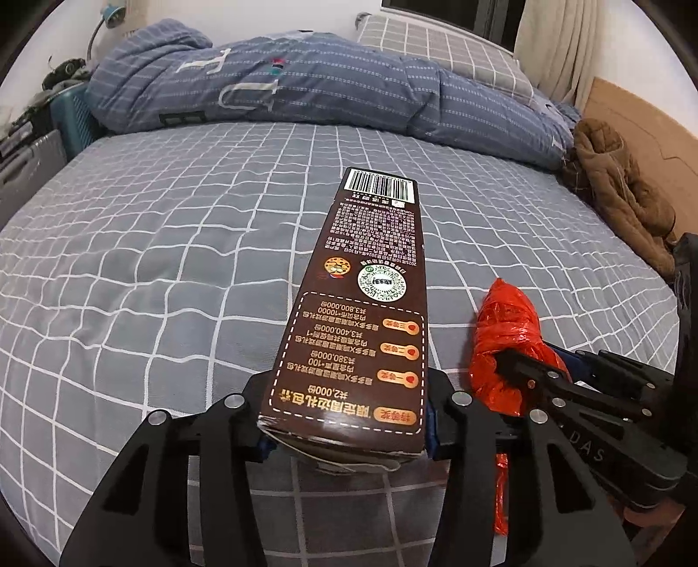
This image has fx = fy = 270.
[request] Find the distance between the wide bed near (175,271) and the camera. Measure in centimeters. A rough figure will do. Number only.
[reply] 19
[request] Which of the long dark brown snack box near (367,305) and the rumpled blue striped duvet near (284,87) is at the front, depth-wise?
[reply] long dark brown snack box
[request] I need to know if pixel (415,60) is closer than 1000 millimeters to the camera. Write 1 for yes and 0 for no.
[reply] 1
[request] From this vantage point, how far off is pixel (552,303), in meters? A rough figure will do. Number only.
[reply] 0.23
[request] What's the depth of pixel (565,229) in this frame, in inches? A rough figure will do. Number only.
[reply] 15
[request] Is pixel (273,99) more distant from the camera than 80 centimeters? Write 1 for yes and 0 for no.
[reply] 0
